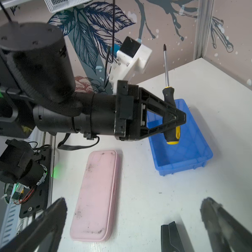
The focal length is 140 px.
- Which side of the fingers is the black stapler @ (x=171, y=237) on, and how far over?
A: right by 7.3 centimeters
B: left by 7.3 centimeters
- A
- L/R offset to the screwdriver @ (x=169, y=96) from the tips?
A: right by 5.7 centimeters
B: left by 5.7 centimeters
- A
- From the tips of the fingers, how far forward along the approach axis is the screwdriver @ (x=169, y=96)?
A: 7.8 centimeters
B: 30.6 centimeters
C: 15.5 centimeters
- C
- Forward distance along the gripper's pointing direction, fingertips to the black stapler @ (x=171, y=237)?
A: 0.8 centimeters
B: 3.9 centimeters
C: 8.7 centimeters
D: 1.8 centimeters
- C
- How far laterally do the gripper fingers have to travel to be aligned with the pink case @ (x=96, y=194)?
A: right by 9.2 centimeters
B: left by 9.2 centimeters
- B
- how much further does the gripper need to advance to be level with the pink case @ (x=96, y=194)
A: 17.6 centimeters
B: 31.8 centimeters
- A
